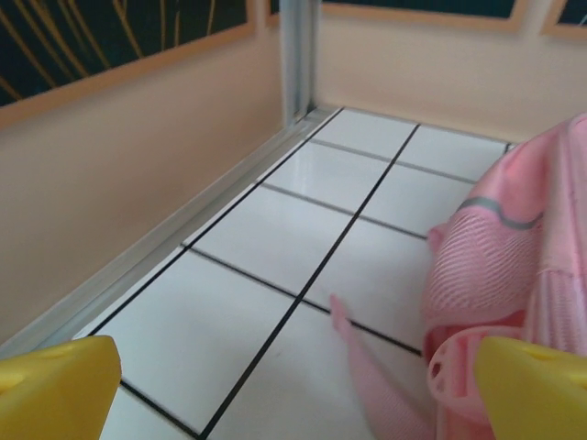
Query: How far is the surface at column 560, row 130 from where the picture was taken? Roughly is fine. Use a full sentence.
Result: From where the picture was taken, the surface at column 560, row 130 is about 21 centimeters away.
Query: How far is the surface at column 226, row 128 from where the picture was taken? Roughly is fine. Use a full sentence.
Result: From where the picture was taken, the surface at column 226, row 128 is about 41 centimeters away.
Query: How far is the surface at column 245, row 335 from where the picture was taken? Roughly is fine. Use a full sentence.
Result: From where the picture was taken, the surface at column 245, row 335 is about 22 centimeters away.
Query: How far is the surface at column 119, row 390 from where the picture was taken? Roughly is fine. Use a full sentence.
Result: From where the picture was taken, the surface at column 119, row 390 is about 20 centimeters away.
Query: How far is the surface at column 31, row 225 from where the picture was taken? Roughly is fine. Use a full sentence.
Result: From where the picture was taken, the surface at column 31, row 225 is about 25 centimeters away.
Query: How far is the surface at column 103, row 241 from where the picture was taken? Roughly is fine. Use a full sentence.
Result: From where the picture was taken, the surface at column 103, row 241 is about 31 centimeters away.
